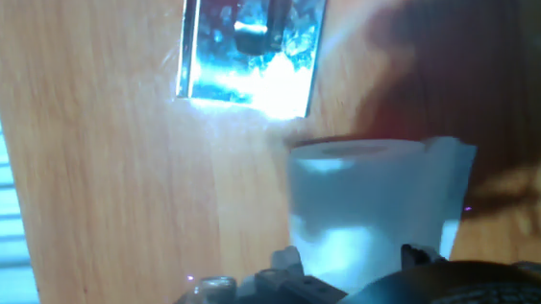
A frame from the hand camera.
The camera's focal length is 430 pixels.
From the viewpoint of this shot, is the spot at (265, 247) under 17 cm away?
No

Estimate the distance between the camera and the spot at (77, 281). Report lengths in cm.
37.7 cm

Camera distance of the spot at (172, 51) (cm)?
33.6 cm

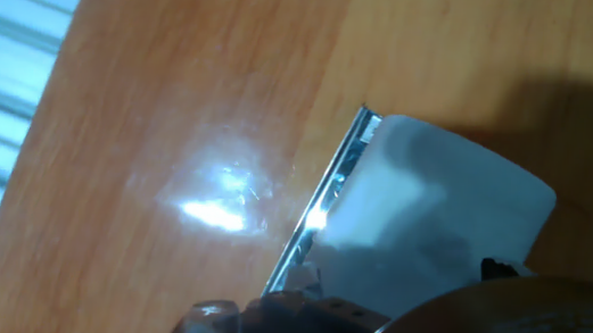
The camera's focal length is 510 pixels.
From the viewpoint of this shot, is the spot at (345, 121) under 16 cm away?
No

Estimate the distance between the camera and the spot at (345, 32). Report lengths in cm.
33.0 cm

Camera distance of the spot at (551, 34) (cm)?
32.9 cm

